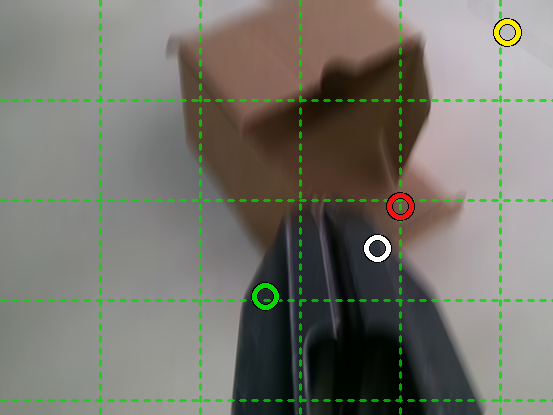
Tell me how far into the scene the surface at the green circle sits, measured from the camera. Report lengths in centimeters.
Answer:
Estimated at 6.6 cm.
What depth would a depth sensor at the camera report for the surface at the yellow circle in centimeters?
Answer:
The surface at the yellow circle sits about 32.7 cm away.
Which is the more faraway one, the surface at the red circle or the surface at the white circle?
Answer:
The surface at the red circle, I'd say.
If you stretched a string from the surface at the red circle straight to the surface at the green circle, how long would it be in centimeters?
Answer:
18.3 cm
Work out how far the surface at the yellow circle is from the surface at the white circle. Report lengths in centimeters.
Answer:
34.4 cm
